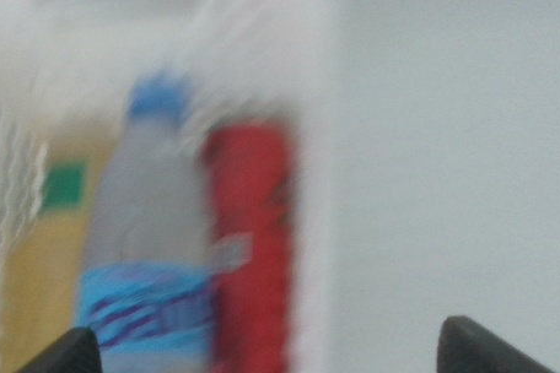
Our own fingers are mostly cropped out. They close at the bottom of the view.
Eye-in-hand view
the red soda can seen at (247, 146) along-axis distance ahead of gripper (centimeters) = 19.2
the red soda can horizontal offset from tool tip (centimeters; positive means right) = -0.6
